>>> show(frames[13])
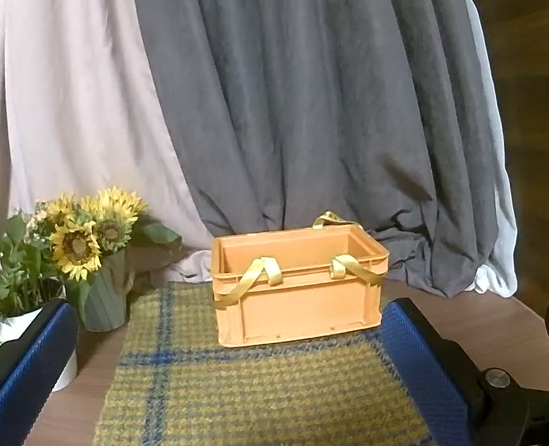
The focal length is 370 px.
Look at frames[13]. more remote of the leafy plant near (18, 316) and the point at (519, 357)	point at (519, 357)
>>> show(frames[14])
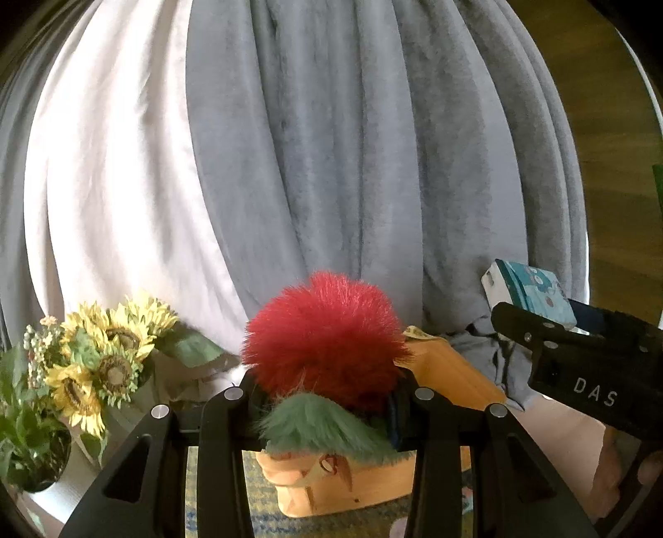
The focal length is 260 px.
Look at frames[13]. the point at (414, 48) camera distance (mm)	618
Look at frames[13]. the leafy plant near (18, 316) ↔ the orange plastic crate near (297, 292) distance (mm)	421
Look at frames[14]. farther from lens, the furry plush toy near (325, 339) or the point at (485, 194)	point at (485, 194)
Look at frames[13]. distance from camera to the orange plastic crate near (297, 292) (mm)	584
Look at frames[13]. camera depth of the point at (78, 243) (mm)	536
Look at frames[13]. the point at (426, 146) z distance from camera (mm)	681
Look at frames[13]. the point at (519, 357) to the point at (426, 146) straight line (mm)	433
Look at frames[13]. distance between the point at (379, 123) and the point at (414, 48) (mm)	166
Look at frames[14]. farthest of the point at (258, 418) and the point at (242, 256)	point at (242, 256)
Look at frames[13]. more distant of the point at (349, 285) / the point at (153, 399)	point at (349, 285)
